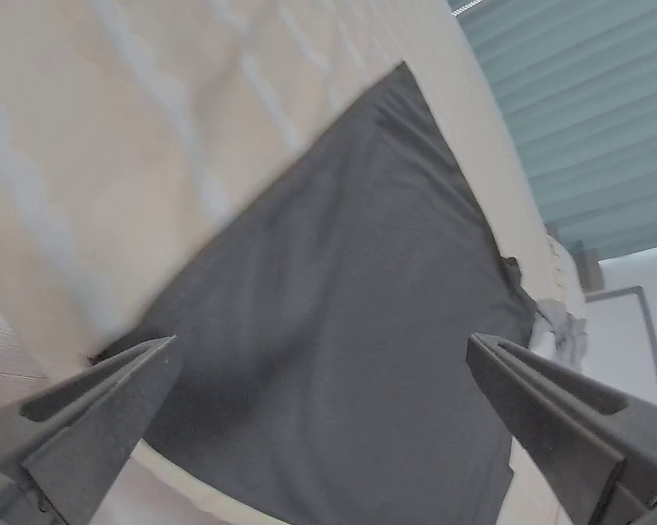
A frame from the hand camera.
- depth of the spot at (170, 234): 13.6 centimeters
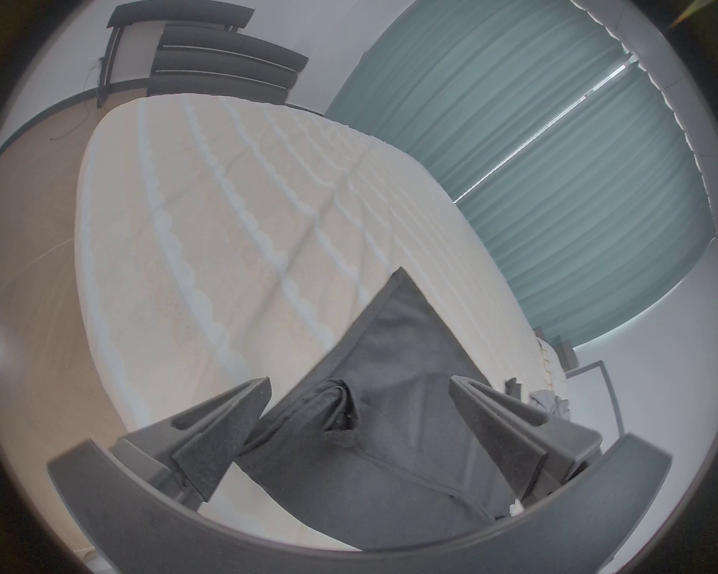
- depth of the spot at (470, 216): 135.4 centimeters
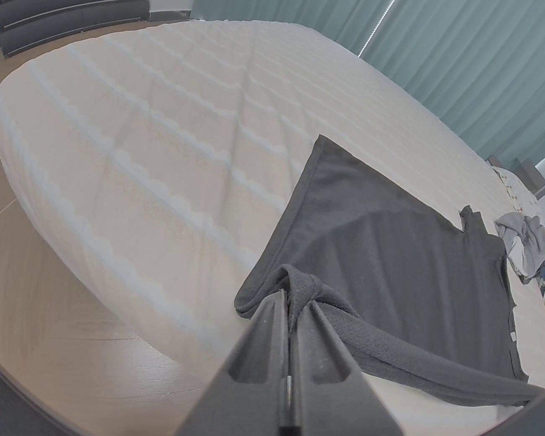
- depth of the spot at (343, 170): 30.9 centimeters
